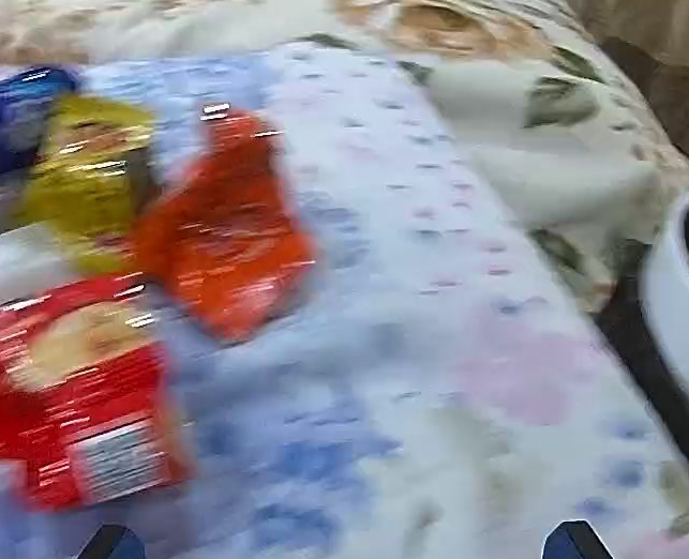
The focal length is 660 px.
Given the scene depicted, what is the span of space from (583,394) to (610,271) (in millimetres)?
307

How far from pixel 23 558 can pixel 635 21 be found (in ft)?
5.64

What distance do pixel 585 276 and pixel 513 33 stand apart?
0.20 m

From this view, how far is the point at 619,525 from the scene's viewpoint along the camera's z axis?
0.600ft

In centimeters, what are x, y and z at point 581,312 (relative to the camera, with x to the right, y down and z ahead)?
(9.9, 1.2, 26.4)

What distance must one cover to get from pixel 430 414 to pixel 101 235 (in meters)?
0.13

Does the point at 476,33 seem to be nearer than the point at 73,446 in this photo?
No

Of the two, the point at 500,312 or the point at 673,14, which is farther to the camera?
the point at 673,14

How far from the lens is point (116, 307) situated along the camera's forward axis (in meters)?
0.17

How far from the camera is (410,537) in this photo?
17.4 cm

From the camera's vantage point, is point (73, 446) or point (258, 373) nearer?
point (73, 446)

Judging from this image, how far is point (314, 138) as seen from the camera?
34.0 centimetres

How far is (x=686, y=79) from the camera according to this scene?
5.004 feet

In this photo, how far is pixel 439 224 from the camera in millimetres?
295

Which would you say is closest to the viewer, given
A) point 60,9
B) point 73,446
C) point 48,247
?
point 73,446

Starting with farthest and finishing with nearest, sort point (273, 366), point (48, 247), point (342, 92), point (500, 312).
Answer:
point (342, 92) > point (500, 312) > point (273, 366) > point (48, 247)

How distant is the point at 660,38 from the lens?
58.14 inches

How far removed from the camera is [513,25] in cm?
50.6

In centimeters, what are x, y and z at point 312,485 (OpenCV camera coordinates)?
(-0.9, 5.9, 18.4)

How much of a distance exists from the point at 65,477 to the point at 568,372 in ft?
0.57

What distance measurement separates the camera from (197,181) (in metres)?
0.22

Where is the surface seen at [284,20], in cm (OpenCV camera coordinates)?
(-4.4, -19.5, 47.1)

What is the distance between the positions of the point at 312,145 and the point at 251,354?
5.88 inches
